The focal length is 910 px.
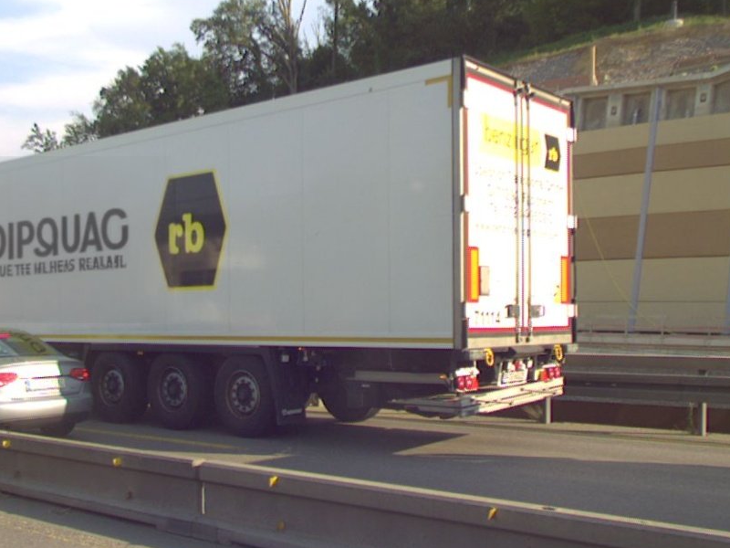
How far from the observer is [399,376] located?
1015cm

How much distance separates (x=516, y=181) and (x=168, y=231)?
14.9 ft

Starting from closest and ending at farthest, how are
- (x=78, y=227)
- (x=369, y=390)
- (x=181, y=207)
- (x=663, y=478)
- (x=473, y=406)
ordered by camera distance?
(x=663, y=478) < (x=473, y=406) < (x=369, y=390) < (x=181, y=207) < (x=78, y=227)

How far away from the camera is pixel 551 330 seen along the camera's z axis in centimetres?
1065

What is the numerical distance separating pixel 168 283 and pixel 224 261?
1047mm

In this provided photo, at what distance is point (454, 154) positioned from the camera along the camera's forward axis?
9220mm

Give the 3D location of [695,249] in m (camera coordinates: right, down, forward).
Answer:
(17.46, -1.21, 50.60)

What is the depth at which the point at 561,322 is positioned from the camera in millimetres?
10969

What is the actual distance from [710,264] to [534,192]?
42789 millimetres

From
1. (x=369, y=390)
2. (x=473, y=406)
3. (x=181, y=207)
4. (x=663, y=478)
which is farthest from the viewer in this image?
(x=181, y=207)

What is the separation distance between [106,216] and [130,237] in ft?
2.07

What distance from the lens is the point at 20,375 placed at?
30.8ft

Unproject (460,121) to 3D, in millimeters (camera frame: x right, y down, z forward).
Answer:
(920, -1457, 9225)

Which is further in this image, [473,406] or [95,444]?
[95,444]

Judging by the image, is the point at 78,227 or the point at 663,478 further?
the point at 78,227

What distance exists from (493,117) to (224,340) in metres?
4.11

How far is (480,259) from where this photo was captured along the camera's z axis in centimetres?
962

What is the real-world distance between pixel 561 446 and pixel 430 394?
5.71 ft

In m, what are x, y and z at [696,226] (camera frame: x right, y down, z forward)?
(17.55, -2.36, 50.80)

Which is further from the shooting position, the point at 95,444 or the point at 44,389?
the point at 95,444

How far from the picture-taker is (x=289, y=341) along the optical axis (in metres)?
10.5

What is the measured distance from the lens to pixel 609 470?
8666 mm

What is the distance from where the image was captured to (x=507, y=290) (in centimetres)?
987
